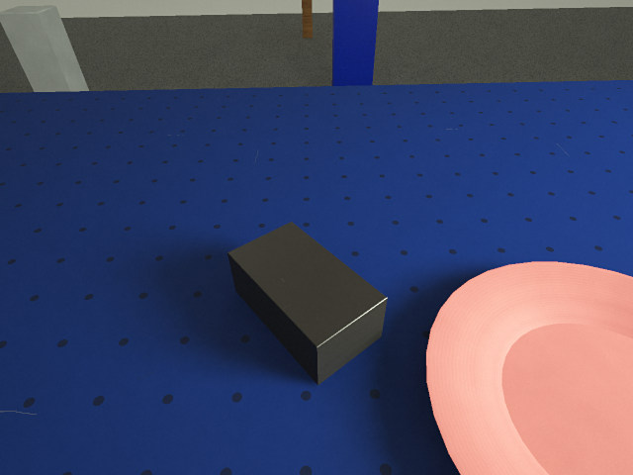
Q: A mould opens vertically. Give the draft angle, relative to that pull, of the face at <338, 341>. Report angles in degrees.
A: 0°
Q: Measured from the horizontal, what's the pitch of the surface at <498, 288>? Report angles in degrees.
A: 15°
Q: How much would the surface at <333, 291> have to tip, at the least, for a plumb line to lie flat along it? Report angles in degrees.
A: 90°
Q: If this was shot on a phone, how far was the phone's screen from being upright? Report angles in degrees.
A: 40°
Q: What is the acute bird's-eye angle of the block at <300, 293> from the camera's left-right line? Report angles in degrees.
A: 51°
